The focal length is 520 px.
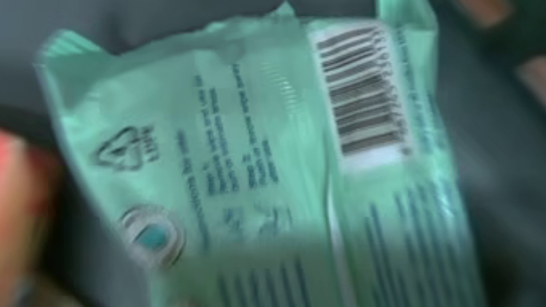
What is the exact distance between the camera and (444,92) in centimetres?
11.4

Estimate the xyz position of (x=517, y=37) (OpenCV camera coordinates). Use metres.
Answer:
(0.048, -0.023, 0.097)

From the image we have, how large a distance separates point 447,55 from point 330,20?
0.088ft

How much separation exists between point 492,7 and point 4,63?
0.344 ft

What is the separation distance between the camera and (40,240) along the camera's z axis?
0.415 feet

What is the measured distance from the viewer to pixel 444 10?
0.11m

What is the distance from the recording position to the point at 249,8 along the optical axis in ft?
0.40

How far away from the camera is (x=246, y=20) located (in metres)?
0.12

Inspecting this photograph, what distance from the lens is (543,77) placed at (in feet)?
0.32

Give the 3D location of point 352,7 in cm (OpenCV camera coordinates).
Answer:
(1.8, -3.2, 11.7)

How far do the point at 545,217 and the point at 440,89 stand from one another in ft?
0.13

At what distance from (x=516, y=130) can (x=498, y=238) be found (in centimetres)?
2.5

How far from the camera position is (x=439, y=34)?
111 millimetres

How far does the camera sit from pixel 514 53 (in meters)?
0.10

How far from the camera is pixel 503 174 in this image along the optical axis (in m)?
0.11

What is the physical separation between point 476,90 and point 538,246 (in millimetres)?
39

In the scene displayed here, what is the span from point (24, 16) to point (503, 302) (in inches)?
4.98

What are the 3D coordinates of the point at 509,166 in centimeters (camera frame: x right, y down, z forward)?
(5.4, 0.3, 11.2)
